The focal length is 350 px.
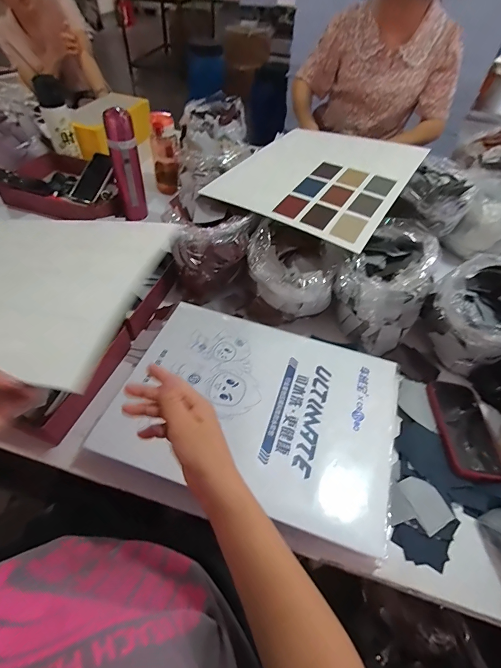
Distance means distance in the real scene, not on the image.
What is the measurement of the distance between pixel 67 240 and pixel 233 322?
11.90 inches

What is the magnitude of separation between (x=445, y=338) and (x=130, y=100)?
51.27 inches

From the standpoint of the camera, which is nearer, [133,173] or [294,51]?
[133,173]

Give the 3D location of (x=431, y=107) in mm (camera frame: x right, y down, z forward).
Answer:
(612, -766, 1183)

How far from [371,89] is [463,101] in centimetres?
111.3

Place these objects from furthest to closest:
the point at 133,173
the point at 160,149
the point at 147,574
the point at 160,149, the point at 133,173, the point at 147,574

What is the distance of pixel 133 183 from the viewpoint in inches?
33.51

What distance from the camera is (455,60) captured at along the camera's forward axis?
3.559ft

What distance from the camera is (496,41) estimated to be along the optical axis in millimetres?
1678

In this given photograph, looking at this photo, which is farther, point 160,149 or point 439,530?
point 160,149

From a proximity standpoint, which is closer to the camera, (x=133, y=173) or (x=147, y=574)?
(x=147, y=574)

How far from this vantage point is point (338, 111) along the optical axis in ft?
4.221

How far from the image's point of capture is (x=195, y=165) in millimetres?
886

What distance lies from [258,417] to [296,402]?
0.214 feet

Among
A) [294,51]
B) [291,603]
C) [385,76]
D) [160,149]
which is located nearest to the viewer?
[291,603]

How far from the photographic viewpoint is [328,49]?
116.6 cm

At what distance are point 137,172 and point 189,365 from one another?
55.0 centimetres

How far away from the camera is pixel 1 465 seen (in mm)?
1158

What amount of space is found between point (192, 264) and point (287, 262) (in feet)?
0.609

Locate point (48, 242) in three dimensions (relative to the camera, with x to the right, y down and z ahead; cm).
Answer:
(-30.9, -14.0, 53.4)

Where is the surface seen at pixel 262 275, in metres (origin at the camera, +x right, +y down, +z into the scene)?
(0.022, -0.107, 0.638)

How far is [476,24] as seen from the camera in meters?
1.565

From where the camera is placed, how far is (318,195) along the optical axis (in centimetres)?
68.7
